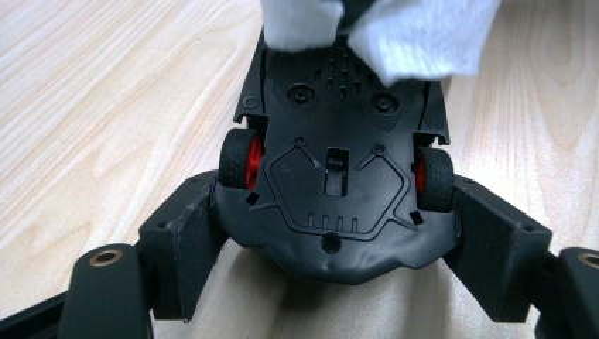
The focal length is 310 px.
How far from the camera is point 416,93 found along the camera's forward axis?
86 millimetres

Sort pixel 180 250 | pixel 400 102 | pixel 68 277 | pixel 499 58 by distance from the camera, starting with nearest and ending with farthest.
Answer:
pixel 180 250 → pixel 400 102 → pixel 68 277 → pixel 499 58

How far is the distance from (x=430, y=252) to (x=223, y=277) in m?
0.07

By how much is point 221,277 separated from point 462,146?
107 millimetres

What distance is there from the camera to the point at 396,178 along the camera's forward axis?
7.4 centimetres

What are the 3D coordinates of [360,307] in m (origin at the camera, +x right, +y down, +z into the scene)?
(0.020, 0.044, 0.098)

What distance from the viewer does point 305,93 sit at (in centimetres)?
8.7

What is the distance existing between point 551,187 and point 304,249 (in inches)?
4.09

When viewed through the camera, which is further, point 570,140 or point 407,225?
point 570,140

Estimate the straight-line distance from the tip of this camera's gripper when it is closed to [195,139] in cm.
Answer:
6.6

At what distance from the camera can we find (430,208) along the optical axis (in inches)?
2.98

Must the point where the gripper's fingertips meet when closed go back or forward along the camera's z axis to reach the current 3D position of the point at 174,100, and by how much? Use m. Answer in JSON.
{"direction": "forward", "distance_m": 0.039}

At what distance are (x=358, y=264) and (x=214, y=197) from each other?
0.04 metres

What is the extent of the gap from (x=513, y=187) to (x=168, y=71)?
0.553 ft

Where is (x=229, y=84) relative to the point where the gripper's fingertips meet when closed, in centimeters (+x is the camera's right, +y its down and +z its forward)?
(-4.5, -5.0, 4.2)

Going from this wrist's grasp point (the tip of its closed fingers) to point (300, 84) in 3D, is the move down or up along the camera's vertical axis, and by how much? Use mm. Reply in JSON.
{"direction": "up", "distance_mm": 31}

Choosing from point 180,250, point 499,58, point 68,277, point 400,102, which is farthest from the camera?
point 499,58

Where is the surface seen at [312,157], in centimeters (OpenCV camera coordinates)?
(0.4, -0.3, 7.7)

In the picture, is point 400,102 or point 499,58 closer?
point 400,102

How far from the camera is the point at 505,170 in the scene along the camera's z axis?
11.8 centimetres

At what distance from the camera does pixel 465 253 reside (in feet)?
0.24

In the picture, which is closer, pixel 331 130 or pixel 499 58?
pixel 331 130

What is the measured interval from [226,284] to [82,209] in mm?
71

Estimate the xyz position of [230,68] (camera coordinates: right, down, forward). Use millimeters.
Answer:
(-35, -53, 160)

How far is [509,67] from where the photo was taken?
14.5 centimetres

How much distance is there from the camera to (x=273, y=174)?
7.5cm

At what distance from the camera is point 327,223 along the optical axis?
0.227 ft
